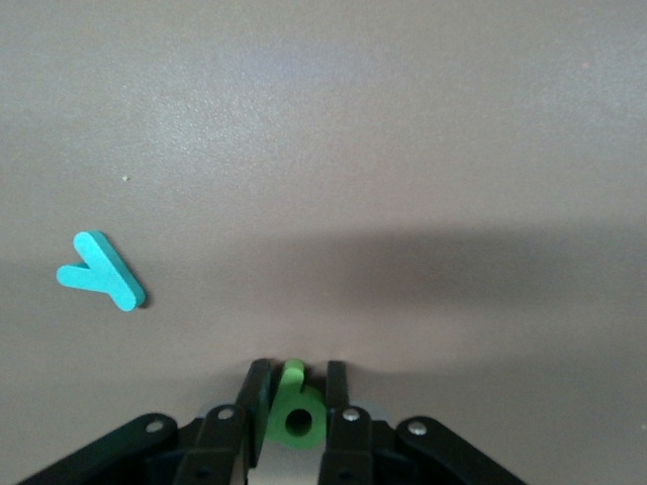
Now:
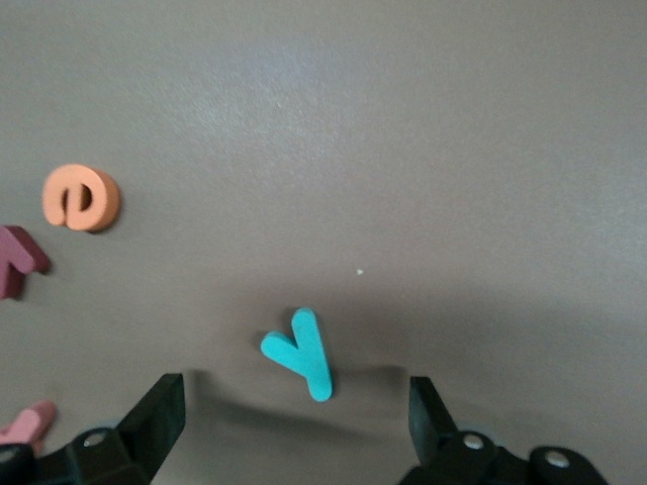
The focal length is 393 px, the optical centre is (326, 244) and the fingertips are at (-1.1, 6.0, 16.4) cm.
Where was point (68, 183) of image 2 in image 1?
out of view
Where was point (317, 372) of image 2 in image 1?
[116, 284]
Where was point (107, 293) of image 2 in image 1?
out of view
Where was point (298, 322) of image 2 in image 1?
[80, 244]
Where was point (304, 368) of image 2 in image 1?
[103, 284]
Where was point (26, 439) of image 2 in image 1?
out of view
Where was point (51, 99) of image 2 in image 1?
out of view
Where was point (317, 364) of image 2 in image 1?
[113, 277]
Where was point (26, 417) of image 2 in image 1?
out of view
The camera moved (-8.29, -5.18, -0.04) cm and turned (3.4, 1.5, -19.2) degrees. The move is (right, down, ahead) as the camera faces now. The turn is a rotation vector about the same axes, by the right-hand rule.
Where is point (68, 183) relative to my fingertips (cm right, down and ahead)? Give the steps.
Same point in image 1: out of view, so can't triangulate
Estimated depth ≈ 14.7 cm
Right of the camera ≈ -9.8 cm
Down from the camera ≈ -2.3 cm
From the fingertips = (right, down, depth) − fingertips = (-9.8, -2.3, 14.7) − (-1.1, 6.0, 16.4) = (-8.7, -8.3, -1.7) cm
Would the fingertips close on that exact spot? no
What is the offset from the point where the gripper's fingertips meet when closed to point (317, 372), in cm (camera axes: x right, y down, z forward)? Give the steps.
Same point in image 1: (116, 284)
Lens distortion: small
With the camera's turn undone = (116, 284) rotated by (-3.4, -1.5, 19.2) degrees = (97, 234)
Shift in x = 97 − 317 = -220 px
Pixels from centre = 97 − 326 = -229 px
Depth = (focal length × move right − pixels from centre × move ahead) ÷ shift = (393 × (-8.29) − (-229) × (-0.04)) ÷ (-220) = (-3257.97 − 9.16) ÷ (-220) = -3267.13 ÷ (-220) = 14.9 cm
Right of the camera = (x − centre x) × depth ÷ focal length = (317 − 326) × 14.9 ÷ 393 = -0.3 cm
Down from the camera = (y − centre y) × depth ÷ focal length = (372 − 244) × 14.9 ÷ 393 = 4.9 cm
From the fingertips = (right, down, depth) − fingertips = (-0.3, 4.9, 14.9) − (-1.1, 6.0, 16.4) = (0.8, -1.1, -1.5) cm
Would the fingertips close on that exact spot? maybe
